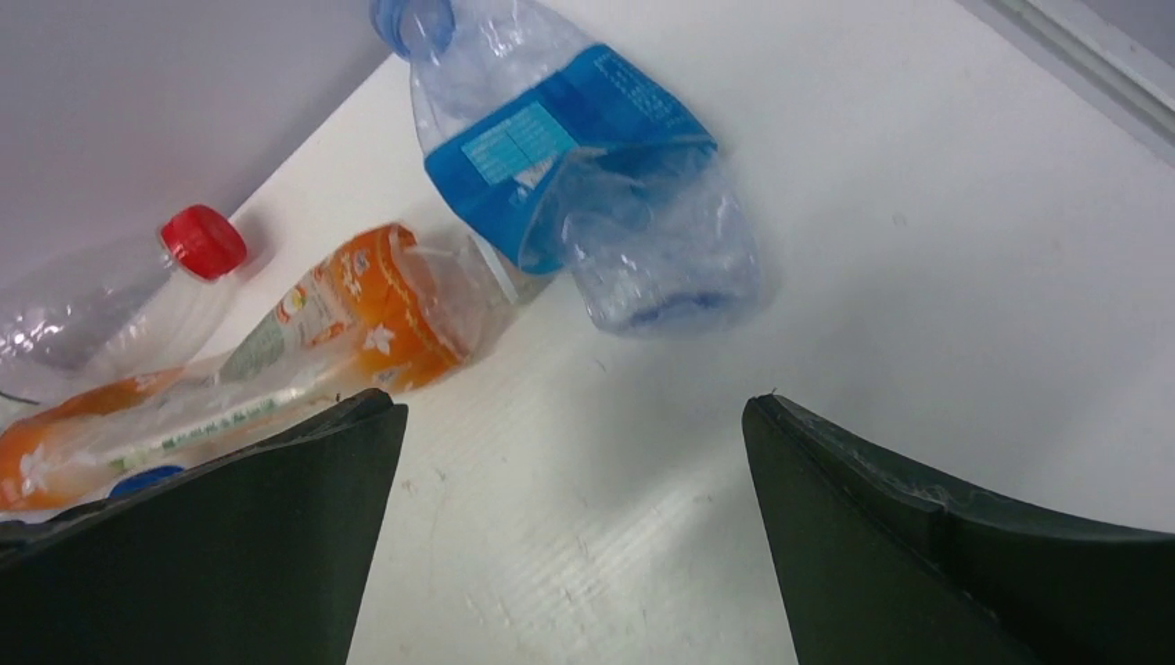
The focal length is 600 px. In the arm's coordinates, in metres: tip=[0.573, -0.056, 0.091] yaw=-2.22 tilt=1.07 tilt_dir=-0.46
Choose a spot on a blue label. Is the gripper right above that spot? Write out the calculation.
Blue label: at (597, 117)
Spot straight below the gripper: (640, 414)
Error right in the image ~ -0.007 m
Error up in the image ~ 0.104 m
Image right, in the arm's axes = (cos(yaw), sin(yaw)) = (cos(-2.22), sin(-2.22)) = (-0.605, -0.797)
Image up, in the arm's axes = (-sin(yaw), cos(yaw)) = (0.797, -0.605)
Move = error right * image right + error up * image up = -0.007 * (-0.605, -0.797) + 0.104 * (0.797, -0.605) = (0.087, -0.057) m
Target = tip + move = (0.573, -0.056) + (0.087, -0.057) = (0.660, -0.113) m
Length of the move = sqrt(0.087**2 + (-0.057)**2) = 0.104 m
Lined up (within 0.02 m)? 0.104 >= 0.02, so no
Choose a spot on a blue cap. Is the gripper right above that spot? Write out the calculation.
Blue cap: at (409, 31)
Spot straight below the gripper: (640, 414)
Error right in the image ~ -0.092 m
Error up in the image ~ 0.161 m
Image right, in the arm's axes = (cos(yaw), sin(yaw)) = (cos(-2.22), sin(-2.22)) = (-0.605, -0.797)
Image up, in the arm's axes = (-sin(yaw), cos(yaw)) = (0.797, -0.605)
Move = error right * image right + error up * image up = -0.092 * (-0.605, -0.797) + 0.161 * (0.797, -0.605) = (0.184, -0.024) m
Target = tip + move = (0.573, -0.056) + (0.184, -0.024) = (0.757, -0.080) m
Length of the move = sqrt(0.184**2 + (-0.024)**2) = 0.186 m
Lined up (within 0.02 m)? 0.186 >= 0.02, so no
